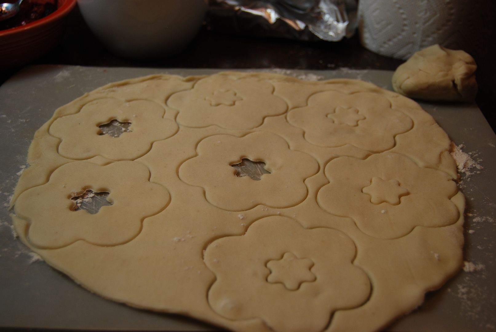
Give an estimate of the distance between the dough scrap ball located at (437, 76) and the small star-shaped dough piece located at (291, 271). About 7.7 inches, straight-line.
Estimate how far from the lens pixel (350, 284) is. 12.3 inches or so.
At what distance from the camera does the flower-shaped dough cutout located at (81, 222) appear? Somewhere near 13.2 inches.
